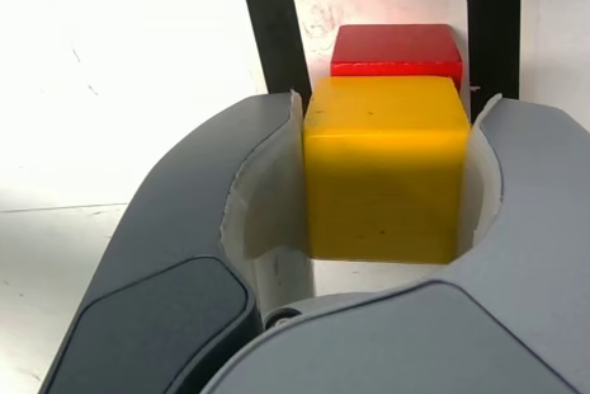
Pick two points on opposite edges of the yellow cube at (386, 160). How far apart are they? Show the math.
Actual span ≈ 5.3 cm
Edge pixels: (386, 76), (386, 261)
Apparent span = 261 - 76 = 185 px
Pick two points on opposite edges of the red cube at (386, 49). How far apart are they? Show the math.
Actual span ≈ 4.1 cm
Edge pixels: (335, 44), (459, 58)
Apparent span = √((459 - 335)² + (58 - 44)²) = 125 px
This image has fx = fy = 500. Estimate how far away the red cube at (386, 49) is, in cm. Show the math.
Depth = focal length · actual span / apparent span = 500 · 4.1 / 125 = 16.4 cm
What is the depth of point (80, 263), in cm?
27.3
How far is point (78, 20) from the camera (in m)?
0.200
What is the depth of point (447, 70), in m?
0.149
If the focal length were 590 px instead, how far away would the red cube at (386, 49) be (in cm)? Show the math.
Depth = focal length · actual span / apparent span = 590 · 4.1 / 125 = 19.4 cm
